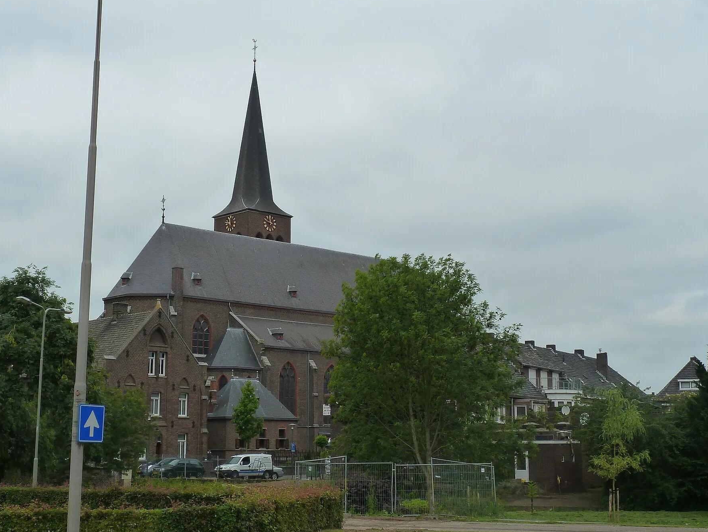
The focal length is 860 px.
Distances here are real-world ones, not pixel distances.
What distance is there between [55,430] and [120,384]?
19.3 metres

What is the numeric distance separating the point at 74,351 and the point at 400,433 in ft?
43.7

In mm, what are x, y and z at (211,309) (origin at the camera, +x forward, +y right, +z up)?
(68871, -11419, -3484)

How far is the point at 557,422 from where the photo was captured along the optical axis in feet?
185

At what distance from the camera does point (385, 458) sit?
34761 millimetres

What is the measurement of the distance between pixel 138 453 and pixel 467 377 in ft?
54.7

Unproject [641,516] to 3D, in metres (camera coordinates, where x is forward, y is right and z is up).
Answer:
(32.97, 10.86, -9.47)

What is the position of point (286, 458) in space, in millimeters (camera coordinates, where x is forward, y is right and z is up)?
(58344, -4575, -12969)

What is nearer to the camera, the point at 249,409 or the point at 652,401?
the point at 652,401

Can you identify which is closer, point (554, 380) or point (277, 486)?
point (277, 486)

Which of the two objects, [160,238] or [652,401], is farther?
[160,238]

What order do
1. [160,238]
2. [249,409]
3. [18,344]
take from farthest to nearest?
[160,238], [249,409], [18,344]

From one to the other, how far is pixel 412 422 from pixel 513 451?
253 inches

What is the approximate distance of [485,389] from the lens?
1326 inches

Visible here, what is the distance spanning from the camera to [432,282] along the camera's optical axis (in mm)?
34079

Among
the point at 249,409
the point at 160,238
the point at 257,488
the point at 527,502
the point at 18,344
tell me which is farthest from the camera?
the point at 160,238

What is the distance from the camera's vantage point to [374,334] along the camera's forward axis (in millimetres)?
33477

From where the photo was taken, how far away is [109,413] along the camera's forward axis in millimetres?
39422

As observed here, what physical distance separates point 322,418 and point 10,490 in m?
50.5

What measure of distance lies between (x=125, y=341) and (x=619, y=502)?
106 feet

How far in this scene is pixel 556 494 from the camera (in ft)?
155

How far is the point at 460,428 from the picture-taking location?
34669 mm

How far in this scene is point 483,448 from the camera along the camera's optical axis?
35.7 m
